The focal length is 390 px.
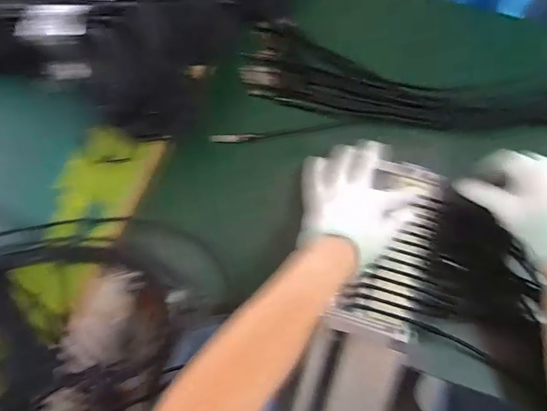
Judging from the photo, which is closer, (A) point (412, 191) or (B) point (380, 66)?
(A) point (412, 191)

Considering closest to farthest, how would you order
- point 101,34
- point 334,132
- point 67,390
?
1. point 67,390
2. point 101,34
3. point 334,132

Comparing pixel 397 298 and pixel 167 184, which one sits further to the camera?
pixel 167 184

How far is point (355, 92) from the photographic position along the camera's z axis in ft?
1.677

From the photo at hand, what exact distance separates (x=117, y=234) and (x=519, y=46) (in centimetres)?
67.0

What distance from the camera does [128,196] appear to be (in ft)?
1.472

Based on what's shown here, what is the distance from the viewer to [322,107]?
507mm

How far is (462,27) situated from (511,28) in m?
0.086

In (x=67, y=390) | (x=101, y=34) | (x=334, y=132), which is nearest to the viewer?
(x=67, y=390)

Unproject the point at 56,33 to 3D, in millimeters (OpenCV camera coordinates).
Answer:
(-239, -188, 446)

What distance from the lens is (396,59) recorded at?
0.803 meters

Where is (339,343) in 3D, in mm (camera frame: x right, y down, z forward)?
(69, 144, 393)

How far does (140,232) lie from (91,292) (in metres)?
0.083

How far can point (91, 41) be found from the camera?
447 millimetres

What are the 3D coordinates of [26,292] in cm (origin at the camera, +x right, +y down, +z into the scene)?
(-25.8, 9.1, 39.9)

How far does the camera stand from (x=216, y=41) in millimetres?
475

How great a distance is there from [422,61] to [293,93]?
1.311 feet

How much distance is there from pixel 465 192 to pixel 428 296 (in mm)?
122

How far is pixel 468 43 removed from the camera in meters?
0.709

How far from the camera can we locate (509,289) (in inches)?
16.12

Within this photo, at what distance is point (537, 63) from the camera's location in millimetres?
621

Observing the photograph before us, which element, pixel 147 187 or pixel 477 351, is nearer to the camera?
pixel 477 351

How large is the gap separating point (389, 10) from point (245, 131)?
466 millimetres
